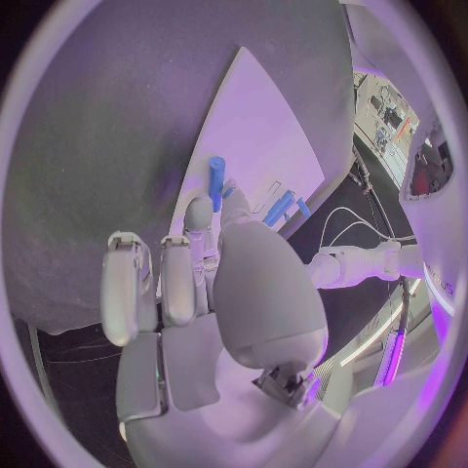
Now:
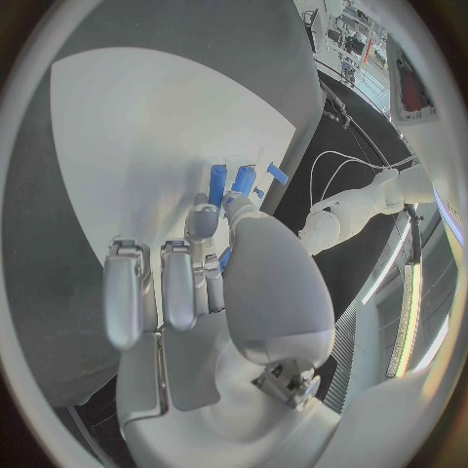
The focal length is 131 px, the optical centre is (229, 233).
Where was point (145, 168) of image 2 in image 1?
[245, 156]
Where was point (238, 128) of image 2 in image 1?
[293, 162]
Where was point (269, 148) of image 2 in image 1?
[303, 185]
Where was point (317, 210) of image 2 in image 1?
[324, 252]
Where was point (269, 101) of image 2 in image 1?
[315, 152]
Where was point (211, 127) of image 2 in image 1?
[282, 154]
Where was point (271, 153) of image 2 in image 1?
[303, 189]
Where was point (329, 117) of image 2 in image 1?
[352, 179]
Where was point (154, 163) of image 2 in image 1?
[250, 157]
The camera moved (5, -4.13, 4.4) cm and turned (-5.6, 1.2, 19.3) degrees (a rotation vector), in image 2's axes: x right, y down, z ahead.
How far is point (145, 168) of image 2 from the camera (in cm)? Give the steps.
Same point in image 1: (245, 156)
Lens distortion: too large to triangulate
Estimated depth ≈ 7.9 cm
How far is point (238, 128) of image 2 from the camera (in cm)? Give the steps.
Same point in image 1: (293, 162)
Lens distortion: too large to triangulate
Estimated depth ≈ 12.9 cm
